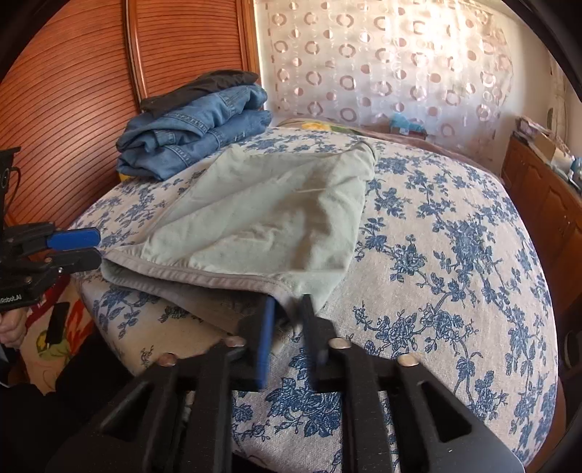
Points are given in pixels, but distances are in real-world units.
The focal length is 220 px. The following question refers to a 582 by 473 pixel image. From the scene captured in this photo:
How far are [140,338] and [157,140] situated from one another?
0.293m

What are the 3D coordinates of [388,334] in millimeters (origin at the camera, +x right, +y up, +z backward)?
(67, -61, -126)

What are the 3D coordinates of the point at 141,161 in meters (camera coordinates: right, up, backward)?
(-0.237, 0.132, -0.300)

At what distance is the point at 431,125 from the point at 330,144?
5.912 feet

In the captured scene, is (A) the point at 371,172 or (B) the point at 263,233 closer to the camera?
(B) the point at 263,233

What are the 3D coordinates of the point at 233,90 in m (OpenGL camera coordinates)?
(-0.092, 0.271, -0.330)

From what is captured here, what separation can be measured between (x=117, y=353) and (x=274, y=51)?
2435mm

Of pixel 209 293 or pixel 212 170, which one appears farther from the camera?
pixel 212 170

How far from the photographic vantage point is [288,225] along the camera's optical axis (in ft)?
0.598

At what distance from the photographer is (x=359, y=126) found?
1.794 meters

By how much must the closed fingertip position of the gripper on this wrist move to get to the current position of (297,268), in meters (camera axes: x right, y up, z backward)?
(0.008, 0.018, -0.025)

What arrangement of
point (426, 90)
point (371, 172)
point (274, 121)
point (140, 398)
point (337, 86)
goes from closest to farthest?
point (140, 398) → point (371, 172) → point (426, 90) → point (337, 86) → point (274, 121)

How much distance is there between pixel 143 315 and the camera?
147mm

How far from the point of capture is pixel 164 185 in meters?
0.301

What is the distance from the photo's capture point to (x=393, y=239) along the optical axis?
187 mm

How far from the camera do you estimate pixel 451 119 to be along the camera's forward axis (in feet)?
4.243

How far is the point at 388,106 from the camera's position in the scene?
1.543 metres

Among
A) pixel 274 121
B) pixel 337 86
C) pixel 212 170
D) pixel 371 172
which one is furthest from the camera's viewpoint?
pixel 274 121

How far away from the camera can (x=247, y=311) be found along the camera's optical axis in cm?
13.9

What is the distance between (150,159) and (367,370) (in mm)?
381

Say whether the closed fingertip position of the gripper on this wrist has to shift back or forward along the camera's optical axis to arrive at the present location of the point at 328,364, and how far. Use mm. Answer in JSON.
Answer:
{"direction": "back", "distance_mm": 60}

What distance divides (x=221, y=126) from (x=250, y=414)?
0.406 meters

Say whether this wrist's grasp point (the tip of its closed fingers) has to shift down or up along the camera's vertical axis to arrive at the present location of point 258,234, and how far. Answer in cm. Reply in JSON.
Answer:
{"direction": "up", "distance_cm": 4.2}

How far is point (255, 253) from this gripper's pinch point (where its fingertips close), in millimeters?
53

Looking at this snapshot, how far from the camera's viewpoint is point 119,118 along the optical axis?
1.951 ft

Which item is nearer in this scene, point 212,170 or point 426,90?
point 212,170

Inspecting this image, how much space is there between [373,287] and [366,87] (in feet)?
6.711
